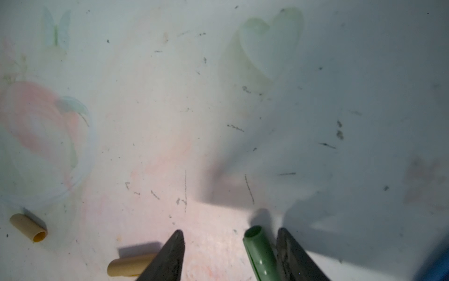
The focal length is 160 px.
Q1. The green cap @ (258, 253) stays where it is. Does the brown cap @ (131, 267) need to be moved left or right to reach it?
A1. right

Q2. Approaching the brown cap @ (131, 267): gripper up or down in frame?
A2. down

